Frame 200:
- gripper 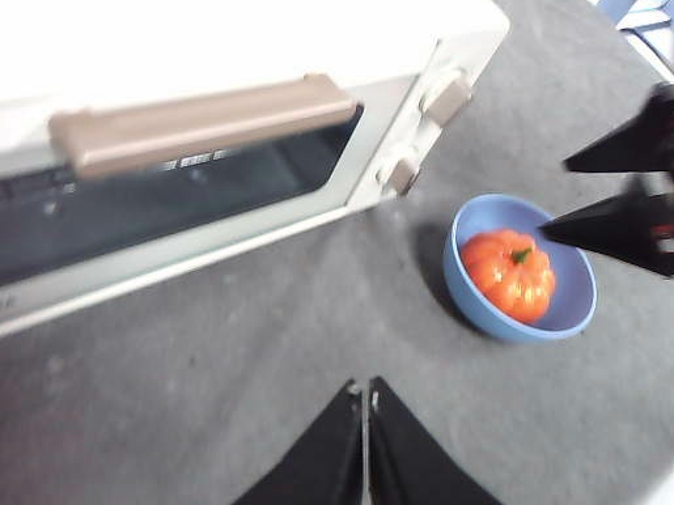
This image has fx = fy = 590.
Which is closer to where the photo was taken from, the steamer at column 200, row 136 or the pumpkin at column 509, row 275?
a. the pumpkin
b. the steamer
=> b
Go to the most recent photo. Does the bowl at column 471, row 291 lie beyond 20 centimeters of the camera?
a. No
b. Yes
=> b
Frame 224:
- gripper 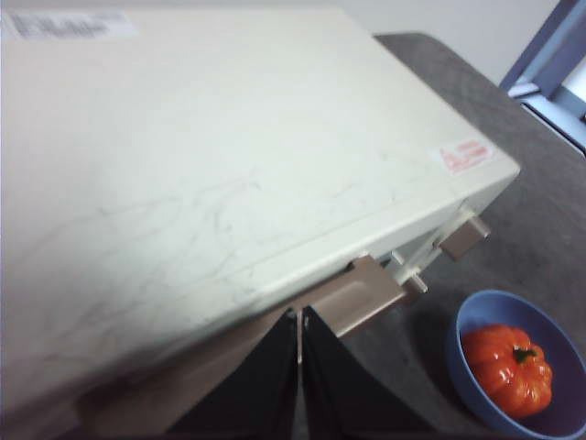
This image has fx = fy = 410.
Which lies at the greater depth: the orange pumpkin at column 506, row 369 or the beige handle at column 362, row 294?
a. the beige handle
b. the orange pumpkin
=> b
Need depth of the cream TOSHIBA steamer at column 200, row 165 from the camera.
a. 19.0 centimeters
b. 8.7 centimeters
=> a
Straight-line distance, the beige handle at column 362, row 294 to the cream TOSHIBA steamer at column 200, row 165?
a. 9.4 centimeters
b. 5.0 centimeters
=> a
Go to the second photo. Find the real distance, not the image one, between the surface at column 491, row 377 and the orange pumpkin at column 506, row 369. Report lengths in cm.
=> 1.5 centimeters
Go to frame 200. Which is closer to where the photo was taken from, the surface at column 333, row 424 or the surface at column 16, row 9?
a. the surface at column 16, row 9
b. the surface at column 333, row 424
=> b
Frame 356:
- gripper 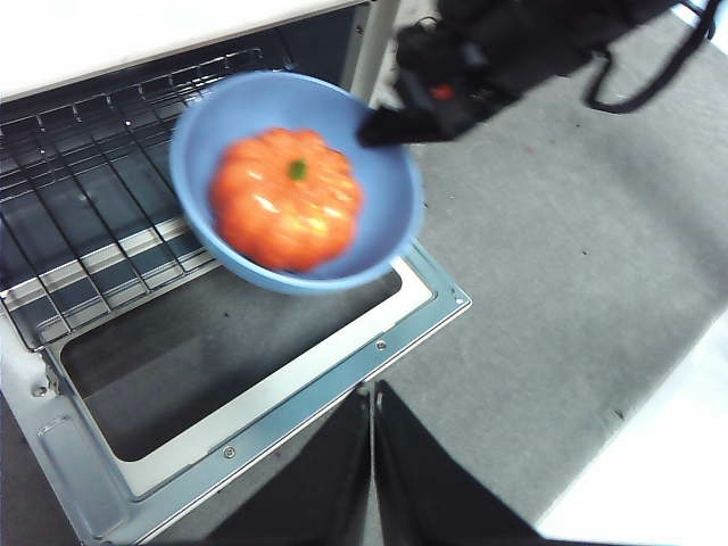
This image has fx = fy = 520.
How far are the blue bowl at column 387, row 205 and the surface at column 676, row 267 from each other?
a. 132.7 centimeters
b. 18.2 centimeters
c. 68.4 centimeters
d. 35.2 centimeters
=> d
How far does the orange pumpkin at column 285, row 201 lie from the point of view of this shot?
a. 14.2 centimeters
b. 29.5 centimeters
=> b
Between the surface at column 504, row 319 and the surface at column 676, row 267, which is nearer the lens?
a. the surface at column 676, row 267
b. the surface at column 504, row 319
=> b
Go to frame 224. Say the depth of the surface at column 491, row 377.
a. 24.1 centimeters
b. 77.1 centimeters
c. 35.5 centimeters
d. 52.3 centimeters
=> c
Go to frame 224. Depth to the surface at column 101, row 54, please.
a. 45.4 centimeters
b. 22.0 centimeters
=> b
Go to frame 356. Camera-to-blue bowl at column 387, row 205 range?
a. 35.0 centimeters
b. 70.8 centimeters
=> a
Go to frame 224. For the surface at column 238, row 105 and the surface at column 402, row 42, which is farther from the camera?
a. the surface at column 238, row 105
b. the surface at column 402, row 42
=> b
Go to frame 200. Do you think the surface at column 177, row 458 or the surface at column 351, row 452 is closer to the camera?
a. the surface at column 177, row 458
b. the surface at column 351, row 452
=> b
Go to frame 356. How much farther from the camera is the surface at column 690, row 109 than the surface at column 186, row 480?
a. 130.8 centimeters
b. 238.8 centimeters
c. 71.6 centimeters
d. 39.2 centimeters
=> d
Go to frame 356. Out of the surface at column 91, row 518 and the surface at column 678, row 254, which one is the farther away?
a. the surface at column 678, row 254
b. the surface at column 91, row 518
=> a
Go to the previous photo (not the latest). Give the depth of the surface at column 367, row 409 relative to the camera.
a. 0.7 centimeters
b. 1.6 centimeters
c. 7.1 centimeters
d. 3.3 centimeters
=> c
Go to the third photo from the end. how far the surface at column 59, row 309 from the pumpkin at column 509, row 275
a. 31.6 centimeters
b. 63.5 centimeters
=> a
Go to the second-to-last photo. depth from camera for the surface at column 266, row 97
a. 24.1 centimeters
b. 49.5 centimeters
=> a
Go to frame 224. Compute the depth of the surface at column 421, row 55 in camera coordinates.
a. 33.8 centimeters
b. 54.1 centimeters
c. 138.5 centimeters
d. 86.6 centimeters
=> d
